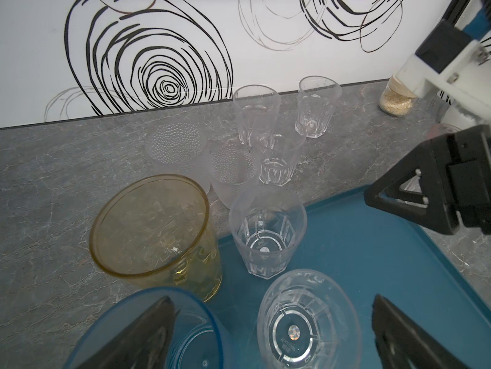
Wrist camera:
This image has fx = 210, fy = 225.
Measured against the claw, the tray at (380, 249) lies right.
The tray at (380, 249) lies ahead of the gripper tips, along the gripper axis, by 0.17 meters.
